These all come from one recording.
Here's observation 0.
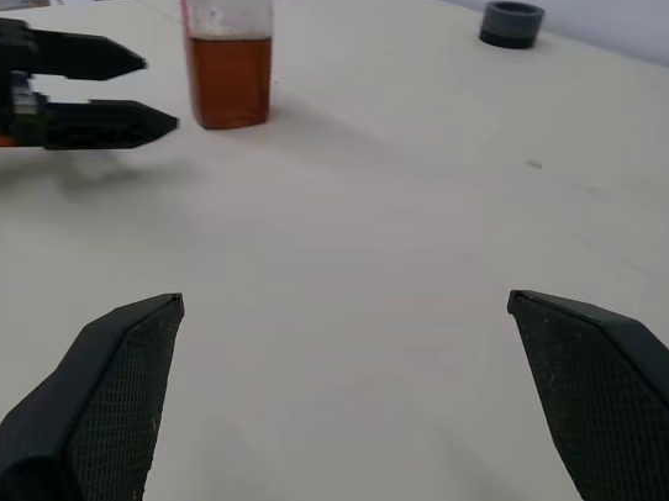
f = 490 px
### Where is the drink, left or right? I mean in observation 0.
Left

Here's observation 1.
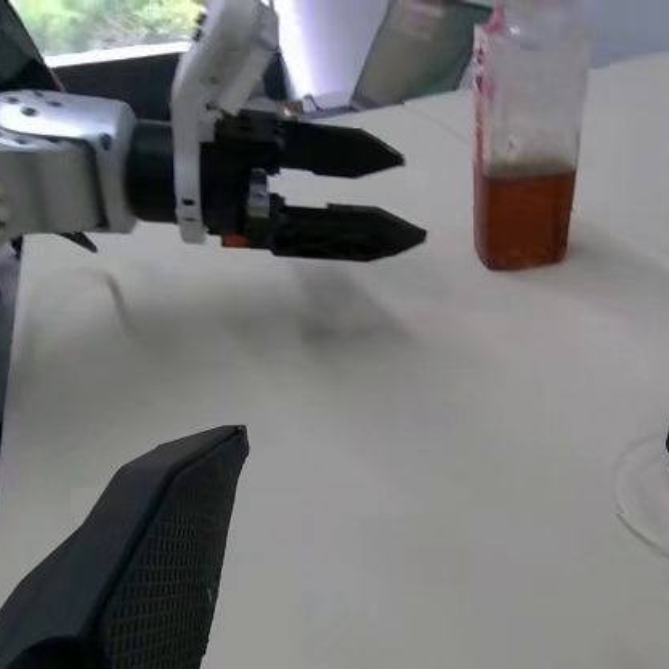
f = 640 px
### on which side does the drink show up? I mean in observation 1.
Right

